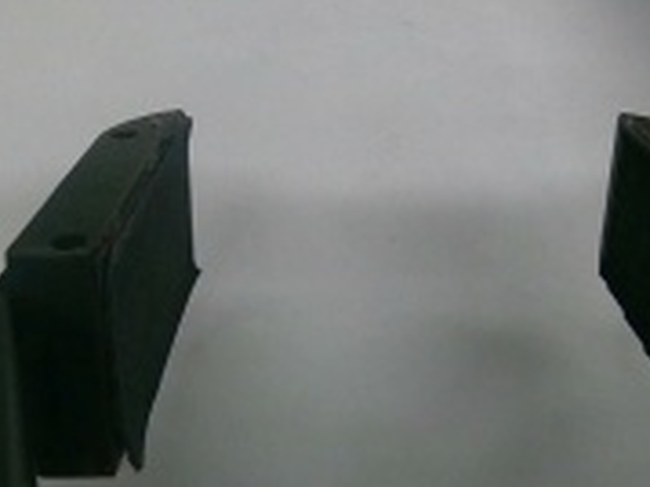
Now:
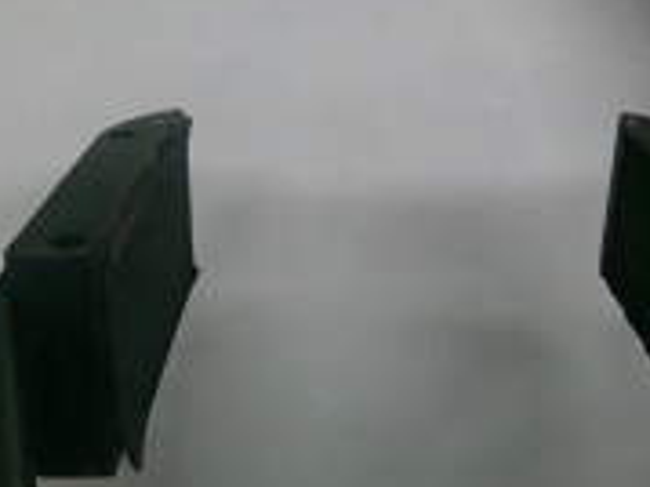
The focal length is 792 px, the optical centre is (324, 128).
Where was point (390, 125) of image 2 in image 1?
[413, 128]
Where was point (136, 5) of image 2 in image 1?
[161, 5]
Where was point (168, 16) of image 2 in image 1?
[194, 16]
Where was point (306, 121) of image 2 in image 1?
[329, 123]
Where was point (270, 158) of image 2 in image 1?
[293, 158]
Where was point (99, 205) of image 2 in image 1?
on the gripper
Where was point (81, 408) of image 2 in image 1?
on the gripper
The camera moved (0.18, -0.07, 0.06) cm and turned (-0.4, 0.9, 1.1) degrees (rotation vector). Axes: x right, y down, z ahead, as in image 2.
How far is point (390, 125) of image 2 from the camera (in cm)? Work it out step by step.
Match in image 1: (413, 128)
Lens distortion: small
Without the rotation = (413, 128) rotated by (0.4, -0.9, -1.1) degrees = (400, 121)
Parallax in x = 400 − 390 = 10 px
Pixels from centre = 400 − 324 = 76 px
Depth = (focal length × move right − pixels from centre × move ahead) ÷ parallax = (792 × 0.18 − 76 × 0.06) ÷ 10 = (142.56 − 4.56) ÷ 10 = 138 ÷ 10 = 13.8 cm
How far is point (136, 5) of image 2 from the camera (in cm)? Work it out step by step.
Match in image 1: (161, 5)
Lens distortion: small
Without the rotation = (161, 5) rotated by (0.4, -0.9, -1.1) degrees = (145, 2)
Parallax in x = 145 − 136 = 9 px, too small to triangulate
Depth by eye ≈ 15.2 cm
